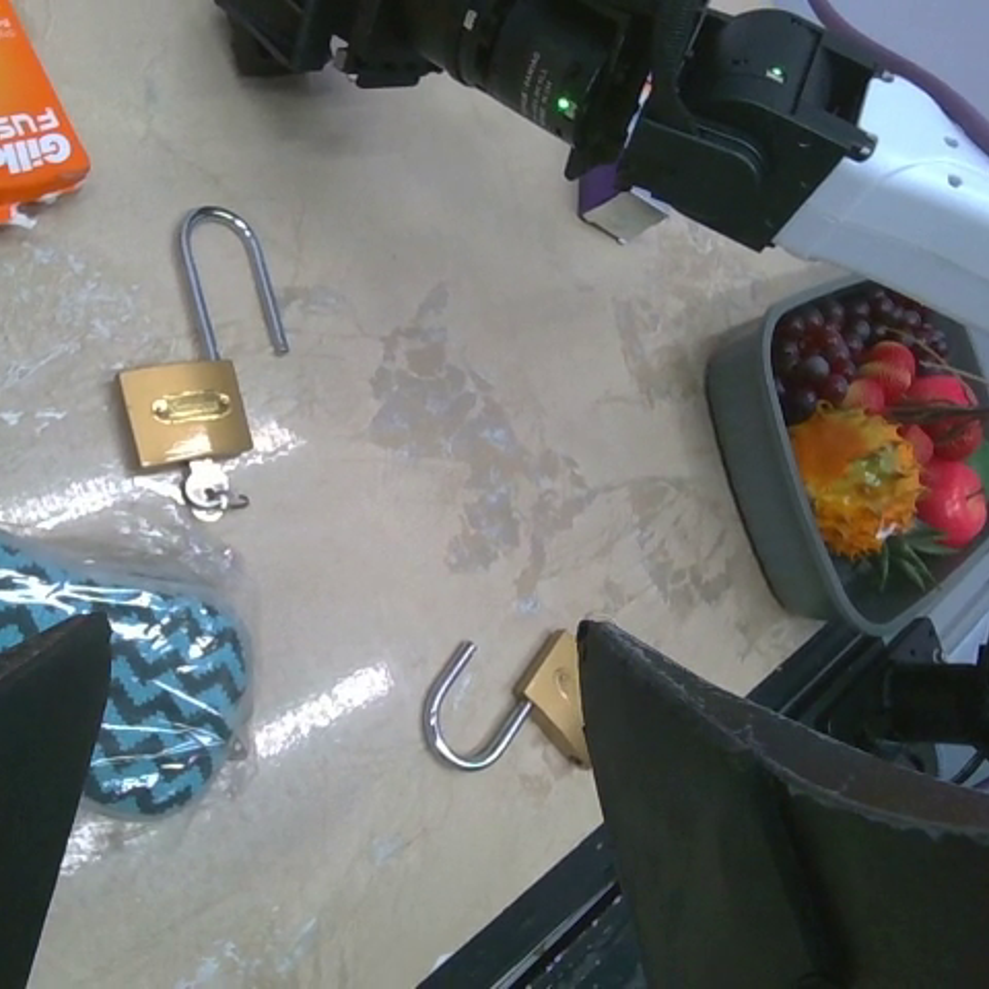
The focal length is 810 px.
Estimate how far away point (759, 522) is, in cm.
58.4
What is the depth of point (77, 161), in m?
0.35
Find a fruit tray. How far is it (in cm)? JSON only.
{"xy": [821, 334], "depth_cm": 60.3}
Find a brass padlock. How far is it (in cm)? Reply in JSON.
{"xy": [186, 406], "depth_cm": 36.9}
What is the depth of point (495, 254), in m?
0.51
